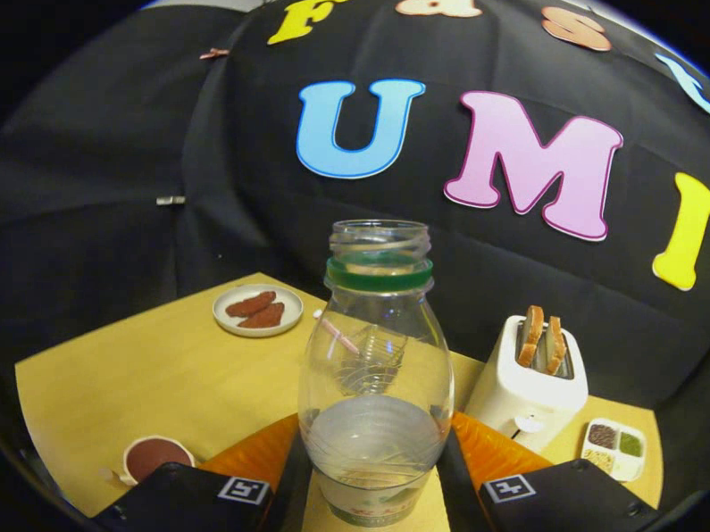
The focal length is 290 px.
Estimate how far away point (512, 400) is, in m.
0.265
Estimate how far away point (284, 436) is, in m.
0.111
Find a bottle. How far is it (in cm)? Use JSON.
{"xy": [375, 388], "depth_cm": 9.2}
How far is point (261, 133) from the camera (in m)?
0.693
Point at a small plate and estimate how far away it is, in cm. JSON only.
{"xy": [240, 293], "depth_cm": 65.7}
